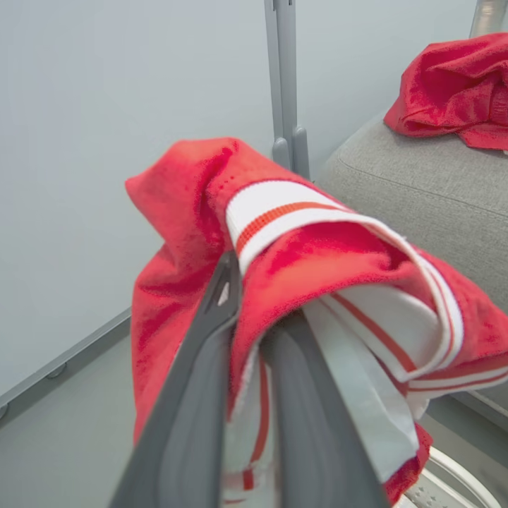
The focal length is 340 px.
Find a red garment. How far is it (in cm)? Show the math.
Location: (488, 85)
Opposite edges: (475, 147), (496, 33)
Size in the image = sqrt((496 - 475)^2 + (147 - 33)^2) = 116 px
Real size ≈ 11.0 cm
Depth = focal length * real size / size in the image = 340 * 11.0 / 116 = 32.2 cm
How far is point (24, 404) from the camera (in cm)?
57.5
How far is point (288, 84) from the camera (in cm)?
67.6
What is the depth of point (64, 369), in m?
0.621
